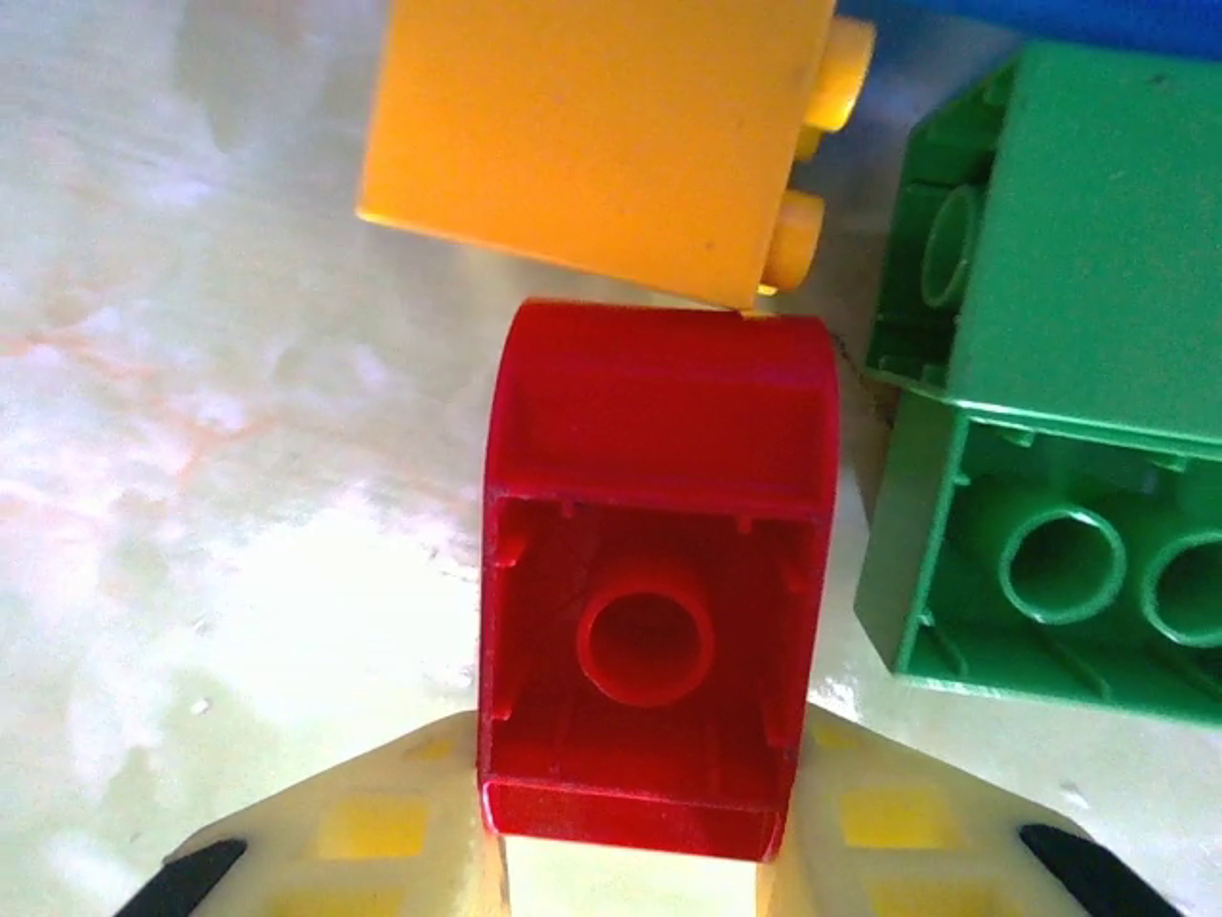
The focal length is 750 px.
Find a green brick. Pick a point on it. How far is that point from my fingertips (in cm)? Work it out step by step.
Where the fingertips would meet: at (630, 751), depth: about 9.3 cm
Green brick: at (1079, 157), depth: about 6.4 cm
Forward = object depth - fingertip depth = 6.4 - 9.3 = -2.9 cm
Right of the fingertips: about 3.9 cm
Down from the fingertips: about -6.3 cm
Total distance = sqrt(forward^2 + right^2 + down^2) = sqrt((-2.9)^2 + 3.9^2 + (-6.3)^2) = 8.0 cm
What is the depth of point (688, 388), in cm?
6.9
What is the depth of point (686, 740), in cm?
7.5
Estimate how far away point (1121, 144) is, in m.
0.064
